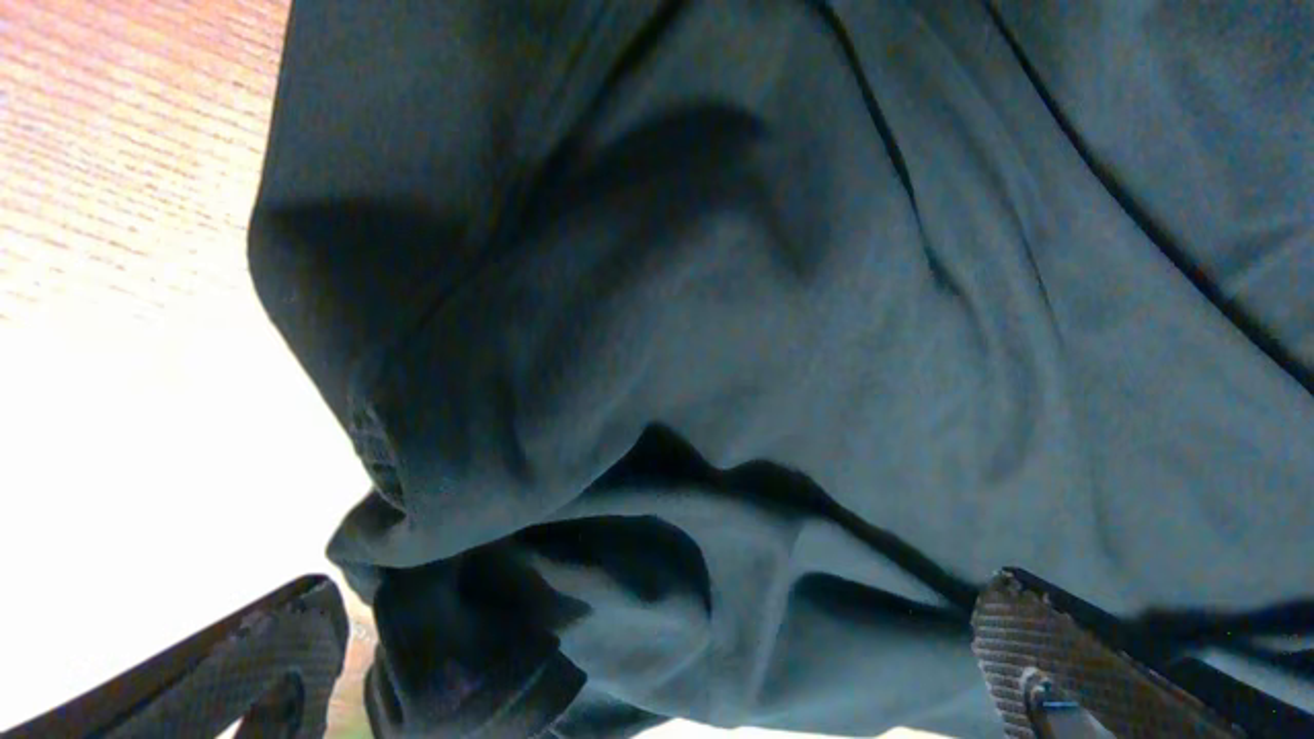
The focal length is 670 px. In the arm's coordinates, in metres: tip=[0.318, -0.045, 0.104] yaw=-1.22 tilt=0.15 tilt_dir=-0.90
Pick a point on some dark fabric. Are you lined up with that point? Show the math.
Dark fabric: at (787, 298)
Where the gripper would land: (610, 365)
Offset right in the image ≈ 0.050 m
Offset up in the image ≈ 0.014 m
Image right, in the arm's axes = (cos(yaw), sin(yaw)) = (cos(-1.22), sin(-1.22)) = (0.344, -0.939)
Image up, in the arm's axes = (-sin(yaw), cos(yaw)) = (0.939, 0.344)
Move = offset right * image right + offset up * image up = 0.050 * (0.344, -0.939) + 0.014 * (0.939, 0.344) = (0.030, -0.042) m
Goal = tip + move = (0.318, -0.045) + (0.030, -0.042) = (0.348, -0.087) m
Distance to move = sqrt(0.030^2 + (-0.042)^2) = 0.052 m
Lined up (within 0.02 m)? 0.052 >= 0.02, so no
